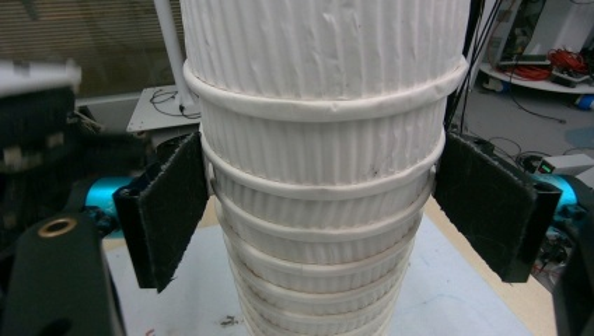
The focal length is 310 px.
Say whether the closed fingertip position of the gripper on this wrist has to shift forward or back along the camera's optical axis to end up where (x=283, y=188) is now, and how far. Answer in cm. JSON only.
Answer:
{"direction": "back", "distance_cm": 3.2}

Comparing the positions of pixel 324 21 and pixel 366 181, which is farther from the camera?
pixel 366 181

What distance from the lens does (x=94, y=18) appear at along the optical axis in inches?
86.73

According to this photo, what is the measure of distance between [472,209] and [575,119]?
257.1 cm

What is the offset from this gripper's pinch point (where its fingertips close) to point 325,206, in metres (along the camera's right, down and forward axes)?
(-0.001, 0.002, -0.028)

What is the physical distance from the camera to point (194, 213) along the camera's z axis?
9.6 cm

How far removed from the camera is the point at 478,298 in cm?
32.4

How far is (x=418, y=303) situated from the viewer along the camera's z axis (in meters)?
0.323

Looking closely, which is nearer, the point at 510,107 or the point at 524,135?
the point at 524,135

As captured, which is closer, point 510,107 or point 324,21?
point 324,21

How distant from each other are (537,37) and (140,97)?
298.1 cm

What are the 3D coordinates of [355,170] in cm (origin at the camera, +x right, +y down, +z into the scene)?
(1.5, 0.0, 7.8)

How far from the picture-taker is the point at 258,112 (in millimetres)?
71

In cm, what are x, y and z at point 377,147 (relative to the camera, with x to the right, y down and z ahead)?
(2.0, -0.5, 7.6)

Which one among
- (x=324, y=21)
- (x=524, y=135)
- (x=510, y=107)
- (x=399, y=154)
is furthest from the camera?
(x=510, y=107)

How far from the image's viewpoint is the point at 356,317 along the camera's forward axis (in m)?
0.123

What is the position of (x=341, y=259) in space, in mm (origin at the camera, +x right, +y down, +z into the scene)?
(14, 29, 97)

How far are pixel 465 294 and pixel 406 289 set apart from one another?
0.206 feet

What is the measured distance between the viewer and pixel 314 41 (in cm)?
6.2

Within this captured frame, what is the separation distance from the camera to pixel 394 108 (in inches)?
2.77

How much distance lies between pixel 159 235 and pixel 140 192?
0.042 ft

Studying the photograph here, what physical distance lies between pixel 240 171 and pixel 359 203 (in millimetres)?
34

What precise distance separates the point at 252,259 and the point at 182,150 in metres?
0.044

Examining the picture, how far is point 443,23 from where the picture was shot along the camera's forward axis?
67mm

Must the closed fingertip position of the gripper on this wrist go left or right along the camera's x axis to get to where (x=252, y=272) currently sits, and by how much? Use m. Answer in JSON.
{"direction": "left", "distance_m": 0.026}

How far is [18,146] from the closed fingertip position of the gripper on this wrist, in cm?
19.2

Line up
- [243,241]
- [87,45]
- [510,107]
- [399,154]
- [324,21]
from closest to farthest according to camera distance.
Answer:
[324,21] < [399,154] < [243,241] < [510,107] < [87,45]
